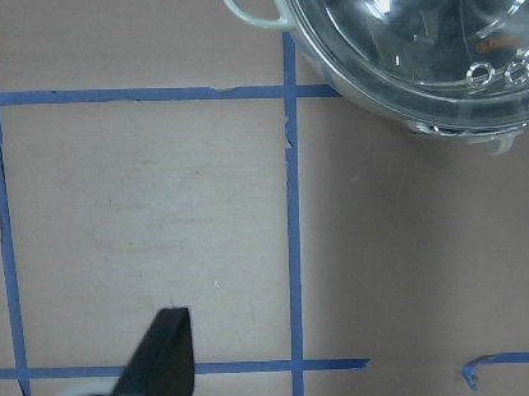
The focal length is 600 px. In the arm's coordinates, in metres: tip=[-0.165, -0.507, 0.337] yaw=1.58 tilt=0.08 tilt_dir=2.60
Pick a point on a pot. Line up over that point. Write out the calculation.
Pot: at (387, 8)
Going straight down, the gripper lands at: (335, 169)
Offset right in the picture ≈ 0.036 m
Offset up in the picture ≈ 0.119 m
Picture right, in the arm's axes = (cos(yaw), sin(yaw)) = (cos(1.58), sin(1.58)) = (-0.009, 1.000)
Picture up, in the arm's axes = (-sin(yaw), cos(yaw)) = (-1.000, -0.009)
Move = offset right × picture right + offset up × picture up = 0.036 × (-0.009, 1.000) + 0.119 × (-1.000, -0.009) = (-0.119, 0.035) m
New position = tip + move = (-0.165, -0.507) + (-0.119, 0.035) = (-0.284, -0.472) m
Length of the move = √((-0.119)² + 0.035²) = 0.124 m
Lined up before the move (within 0.02 m)? 0.124 ≥ 0.02, so no
